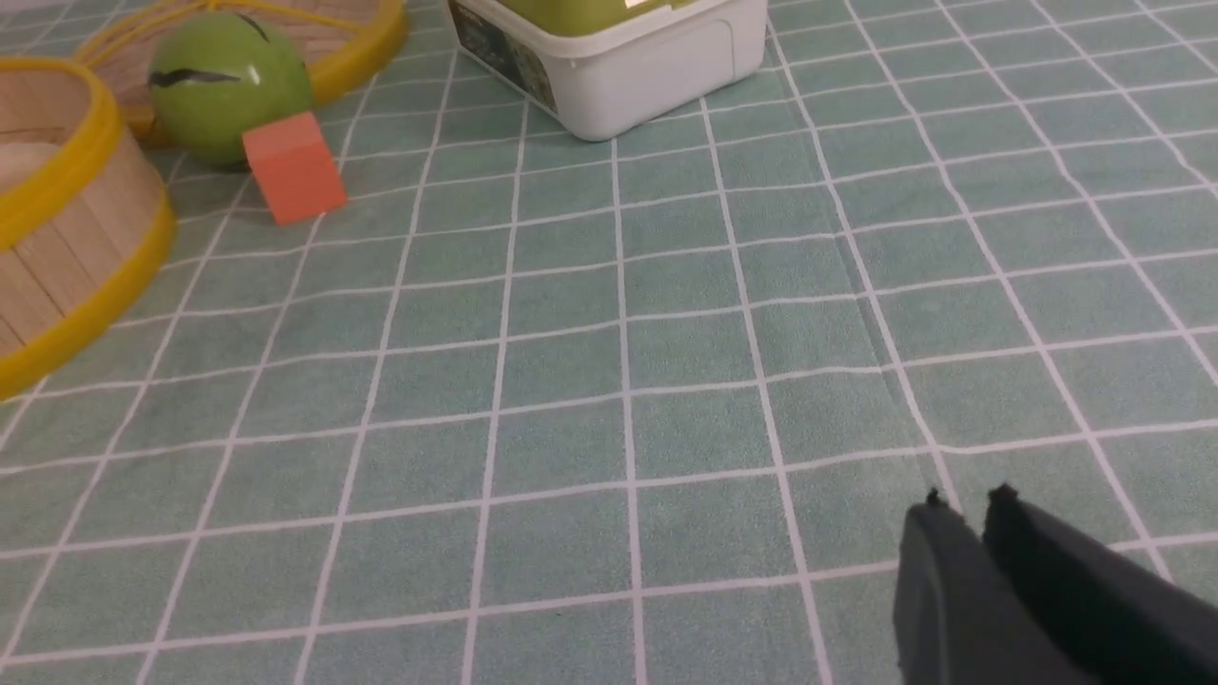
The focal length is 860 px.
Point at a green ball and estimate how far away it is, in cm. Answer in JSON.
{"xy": [227, 85], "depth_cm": 42.6}
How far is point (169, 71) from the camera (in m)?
0.427
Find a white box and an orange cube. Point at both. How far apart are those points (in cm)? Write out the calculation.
White box: at (618, 66), depth ≈ 41.6 cm
Orange cube: at (291, 166), depth ≈ 40.9 cm
Difference across the image ≈ 16.2 cm
Depth difference = 41.6 - 40.9 = 0.7 cm
Total distance = sqrt(difference across the image^2 + depth difference^2) = sqrt(16.2^2 + 0.7^2) = 16.2 cm
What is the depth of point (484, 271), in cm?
37.6
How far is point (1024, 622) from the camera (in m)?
0.085
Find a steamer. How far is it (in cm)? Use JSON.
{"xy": [68, 247], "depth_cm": 36.3}
